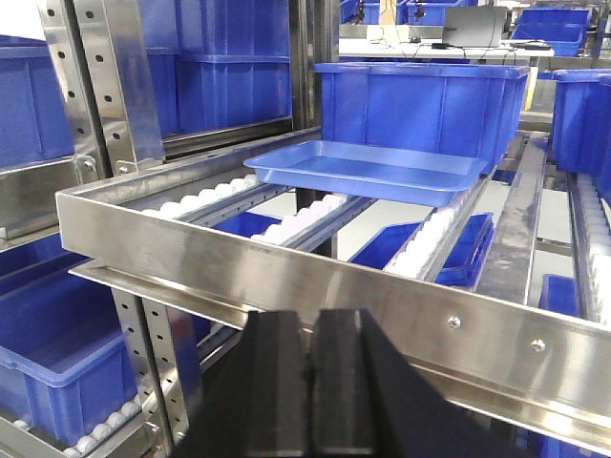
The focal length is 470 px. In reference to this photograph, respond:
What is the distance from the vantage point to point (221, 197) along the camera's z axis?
66.2 centimetres

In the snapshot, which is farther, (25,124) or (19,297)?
(19,297)

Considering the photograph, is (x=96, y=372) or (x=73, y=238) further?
(x=96, y=372)

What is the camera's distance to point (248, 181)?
722mm

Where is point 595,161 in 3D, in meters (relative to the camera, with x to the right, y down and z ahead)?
(0.488, -0.086, 0.795)

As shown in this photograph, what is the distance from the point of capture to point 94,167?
2.174 ft

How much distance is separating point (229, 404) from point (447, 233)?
0.49 metres

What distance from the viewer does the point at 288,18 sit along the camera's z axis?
1058mm

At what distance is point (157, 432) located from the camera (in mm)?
866

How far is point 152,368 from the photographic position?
80.3 cm

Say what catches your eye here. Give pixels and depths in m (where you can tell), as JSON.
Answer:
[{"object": "blue tray", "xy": [368, 171]}, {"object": "steel rack", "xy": [315, 287], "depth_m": 0.410}]

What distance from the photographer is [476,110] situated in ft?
2.48

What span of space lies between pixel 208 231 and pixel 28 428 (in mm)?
736

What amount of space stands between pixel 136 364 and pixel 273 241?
0.47 meters

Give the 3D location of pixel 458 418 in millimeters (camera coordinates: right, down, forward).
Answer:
(24, 32, 73)

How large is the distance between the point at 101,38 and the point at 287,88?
0.56 meters

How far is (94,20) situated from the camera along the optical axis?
1.901ft

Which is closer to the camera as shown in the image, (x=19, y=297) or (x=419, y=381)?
(x=419, y=381)
